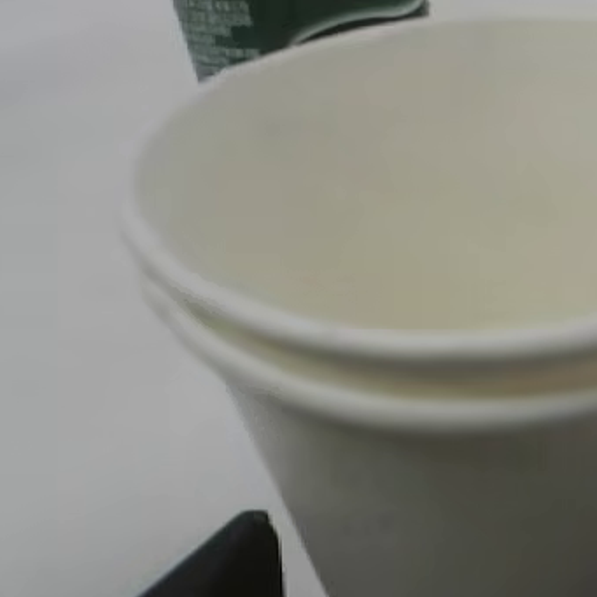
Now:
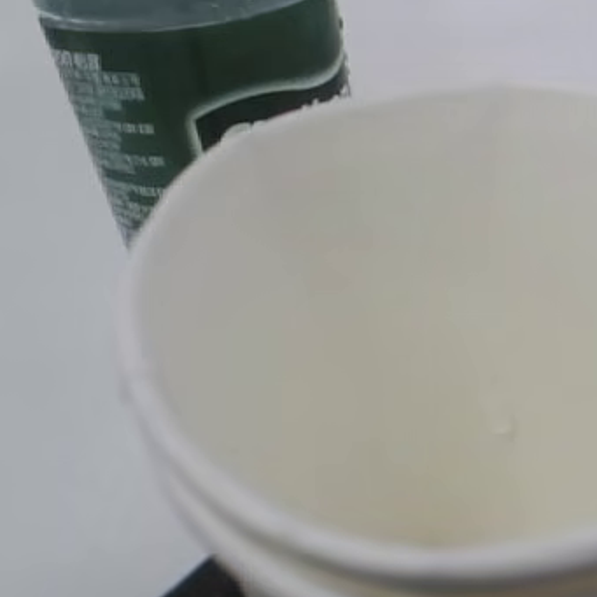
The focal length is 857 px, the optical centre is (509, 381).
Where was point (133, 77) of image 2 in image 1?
[243, 5]
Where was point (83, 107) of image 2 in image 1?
[195, 35]
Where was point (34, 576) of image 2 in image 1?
[152, 452]
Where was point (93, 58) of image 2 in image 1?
out of view
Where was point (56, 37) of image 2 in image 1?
out of view
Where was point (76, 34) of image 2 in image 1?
out of view
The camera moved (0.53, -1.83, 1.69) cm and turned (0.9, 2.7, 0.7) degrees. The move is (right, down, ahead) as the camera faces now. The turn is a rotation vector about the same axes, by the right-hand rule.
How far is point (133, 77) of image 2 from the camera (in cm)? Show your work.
Same point in image 1: (243, 5)
Lens distortion: small
With the camera's turn undone = (243, 5) rotated by (-0.9, -2.7, -0.7) degrees = (195, 19)
Parallax in x = 195 − 133 = 62 px
Pixels from centre = 195 − 509 = -314 px
Depth = (focal length × move right − pixels from centre × move ahead) / parallax = (857 × 0.53 − (-314) × 1.69) / 62 = (454.21 − (-530.66)) / 62 = 984.87 / 62 = 15.9 cm
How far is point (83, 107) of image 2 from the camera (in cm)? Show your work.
Same point in image 1: (195, 35)
Lens distortion: small
With the camera's turn undone = (195, 35) rotated by (-0.9, -2.7, -0.7) degrees = (146, 48)
Parallax in x = 146 − 83 = 63 px
Pixels from centre = 146 − 509 = -363 px
Depth = (focal length × move right − pixels from centre × move ahead) / parallax = (857 × 0.53 − (-363) × 1.69) / 63 = (454.21 − (-613.47)) / 63 = 1067.68 / 63 = 16.9 cm
